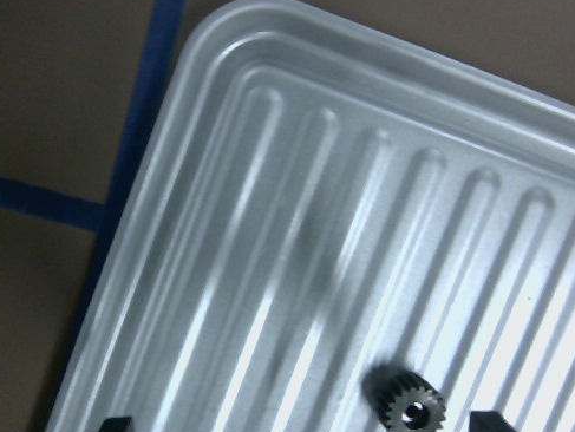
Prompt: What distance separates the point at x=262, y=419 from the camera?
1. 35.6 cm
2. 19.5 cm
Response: 2.

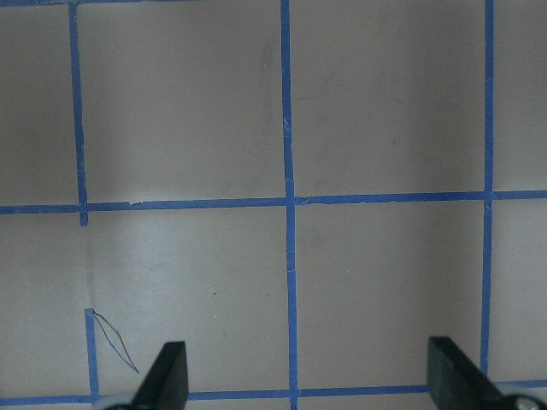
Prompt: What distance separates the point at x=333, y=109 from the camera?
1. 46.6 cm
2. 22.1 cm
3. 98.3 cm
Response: 1.

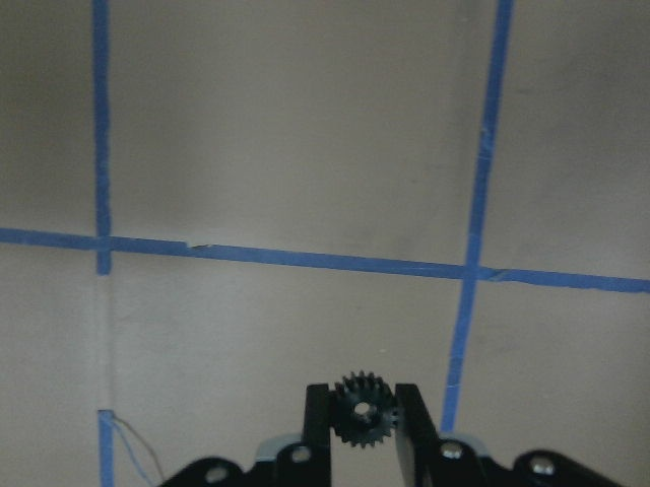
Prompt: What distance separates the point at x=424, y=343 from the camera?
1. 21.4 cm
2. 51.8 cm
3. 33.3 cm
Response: 3.

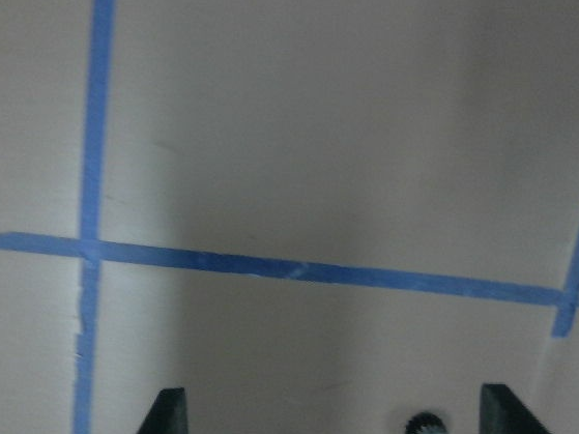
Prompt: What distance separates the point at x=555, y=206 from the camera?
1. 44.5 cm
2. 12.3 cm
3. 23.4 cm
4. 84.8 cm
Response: 3.

